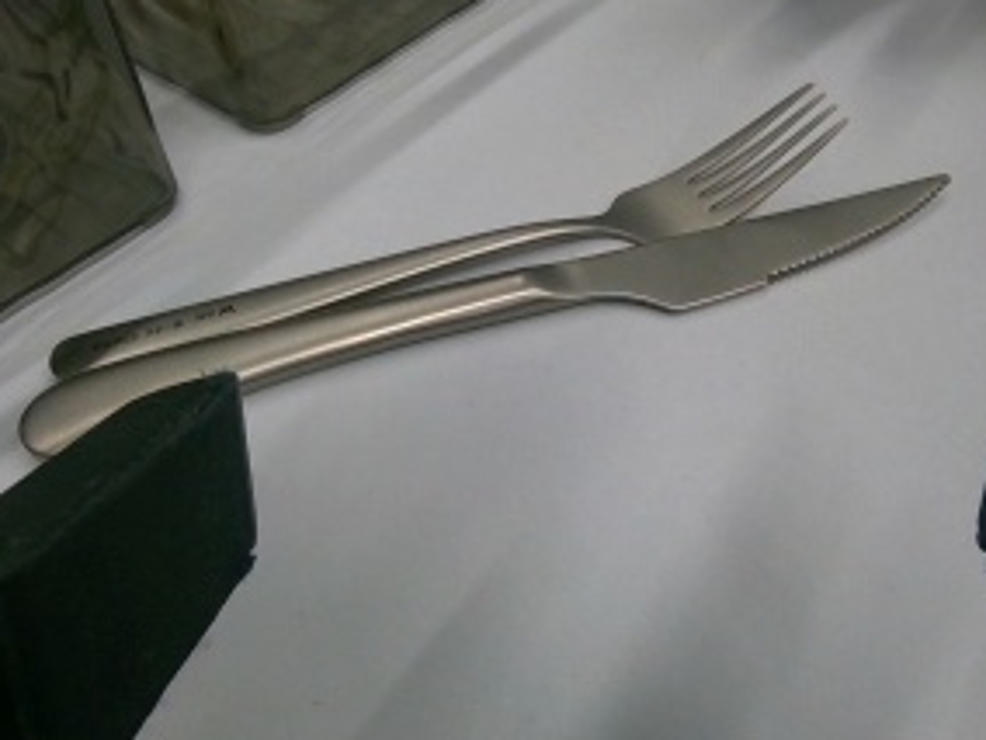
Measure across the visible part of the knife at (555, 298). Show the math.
Physical size ≈ 21.0 cm
Endpoints: (21, 420), (902, 220)
Size in the image = √((902 - 21)² + (420 - 220)²) = 903 px
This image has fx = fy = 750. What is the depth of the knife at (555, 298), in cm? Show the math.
Depth = focal length · physical size / size in the image = 750 · 21.0 / 903 = 17.4 cm
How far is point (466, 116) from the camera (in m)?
0.22
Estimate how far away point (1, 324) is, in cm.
16.3
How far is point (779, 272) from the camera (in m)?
0.19
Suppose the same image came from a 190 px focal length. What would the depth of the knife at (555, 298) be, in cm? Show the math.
Depth = focal length · physical size / size in the image = 190 · 21.0 / 903 = 4.4 cm
